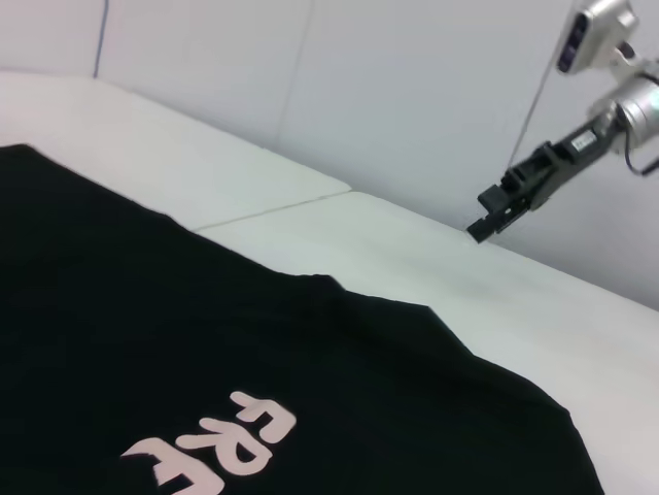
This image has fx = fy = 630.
Q1. Give me the depth of the surface at column 226, row 225. (Unit: cm)
A1. About 64.5 cm

Q2. distance camera the pale wall at pixel column 411, row 94
(Unit: cm)
A2. About 86.5 cm

Q3. Can you tell me which is farther away, the surface at column 203, row 114 or the surface at column 412, row 135?
A3. The surface at column 203, row 114

Q4. Quick one: depth of the surface at column 18, row 177? (Unit: cm)
A4. About 59.7 cm

